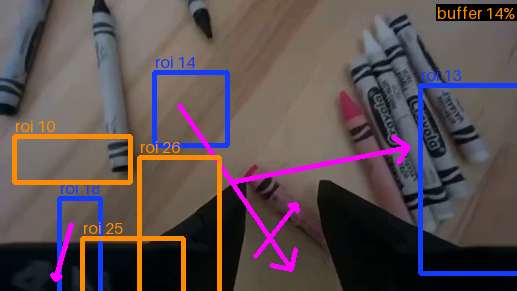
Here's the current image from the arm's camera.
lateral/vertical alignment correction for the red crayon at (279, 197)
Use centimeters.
left by 0.2 centimeters, down by 0.2 centimeters

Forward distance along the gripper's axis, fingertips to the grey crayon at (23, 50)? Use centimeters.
approximately 3.2 centimeters

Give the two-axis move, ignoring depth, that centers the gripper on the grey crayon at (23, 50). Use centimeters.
left by 12.0 centimeters, up by 5.7 centimeters

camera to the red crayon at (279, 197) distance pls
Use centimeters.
approximately 11.0 centimeters

